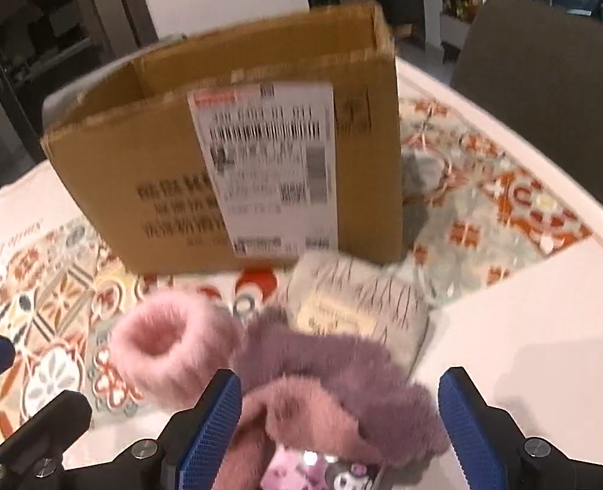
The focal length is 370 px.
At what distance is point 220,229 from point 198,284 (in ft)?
0.21

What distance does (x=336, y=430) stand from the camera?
0.488 feet

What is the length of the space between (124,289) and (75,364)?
0.08 metres

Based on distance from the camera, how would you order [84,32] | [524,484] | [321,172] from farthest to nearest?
1. [84,32]
2. [321,172]
3. [524,484]

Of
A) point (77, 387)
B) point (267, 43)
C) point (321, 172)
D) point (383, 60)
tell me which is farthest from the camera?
point (267, 43)

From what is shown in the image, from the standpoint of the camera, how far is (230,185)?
215 mm

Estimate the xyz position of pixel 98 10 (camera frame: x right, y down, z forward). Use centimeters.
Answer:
(-88.6, -100.8, 118.0)

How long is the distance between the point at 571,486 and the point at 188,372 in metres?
0.17

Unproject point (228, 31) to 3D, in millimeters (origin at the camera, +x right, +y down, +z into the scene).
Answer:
(-65, -180, 273)

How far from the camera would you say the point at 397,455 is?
14.3 centimetres

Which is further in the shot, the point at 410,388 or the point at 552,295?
the point at 552,295

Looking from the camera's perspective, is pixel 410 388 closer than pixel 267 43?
Yes

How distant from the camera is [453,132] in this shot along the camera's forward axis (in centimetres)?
35.7

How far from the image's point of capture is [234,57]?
28.8 cm

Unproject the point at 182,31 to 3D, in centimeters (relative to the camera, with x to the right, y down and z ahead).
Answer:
(-46.5, -81.1, 119.2)

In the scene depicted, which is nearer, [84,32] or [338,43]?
[338,43]

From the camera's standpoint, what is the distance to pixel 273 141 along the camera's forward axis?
18.9 centimetres

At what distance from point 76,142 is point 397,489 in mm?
271

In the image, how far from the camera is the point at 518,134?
395 millimetres

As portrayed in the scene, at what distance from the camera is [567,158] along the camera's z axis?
0.33 metres

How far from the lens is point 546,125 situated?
35.5cm

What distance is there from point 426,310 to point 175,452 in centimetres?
16.5

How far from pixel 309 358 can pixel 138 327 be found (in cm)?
10.3
